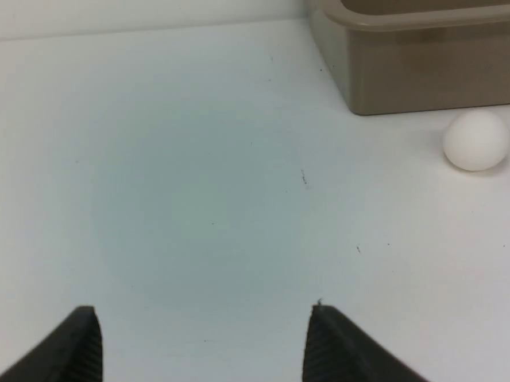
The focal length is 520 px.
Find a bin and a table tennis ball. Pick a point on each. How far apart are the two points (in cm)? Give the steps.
Bin: pixel (443, 75), depth ≈ 38.2 cm
Table tennis ball: pixel (476, 140), depth ≈ 33.0 cm
Gap in the image plane ≈ 5.5 cm
Depth gap = 38.2 - 33.0 = 5.2 cm
Total distance = √(gap in the image plane² + depth gap²) = √(5.5² + 5.2²) = 7.6 cm
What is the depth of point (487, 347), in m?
0.26
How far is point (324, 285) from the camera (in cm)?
29.0
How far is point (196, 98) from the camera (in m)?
0.44
